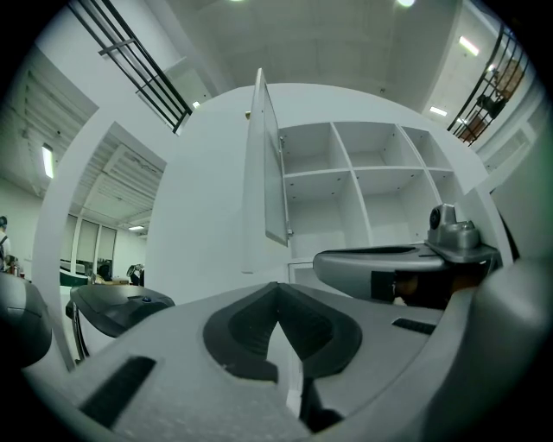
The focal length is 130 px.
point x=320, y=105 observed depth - 94.7cm
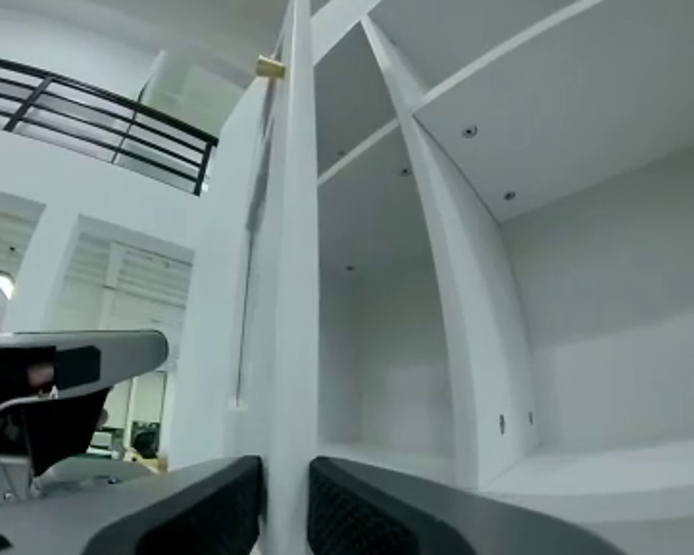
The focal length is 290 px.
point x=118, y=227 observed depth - 143.7cm
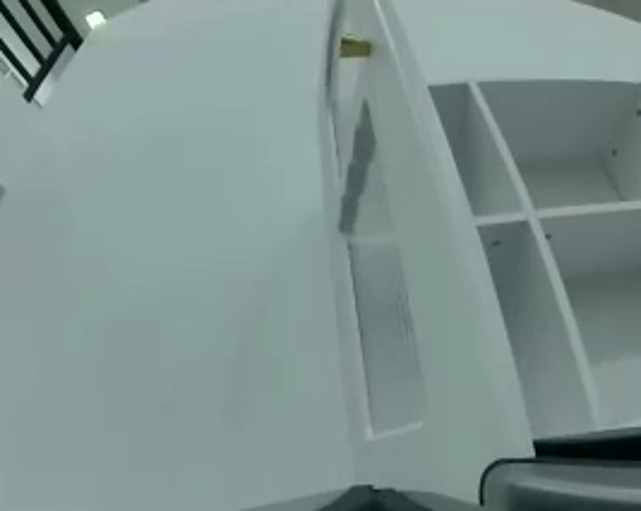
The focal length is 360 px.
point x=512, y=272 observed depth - 53.6cm
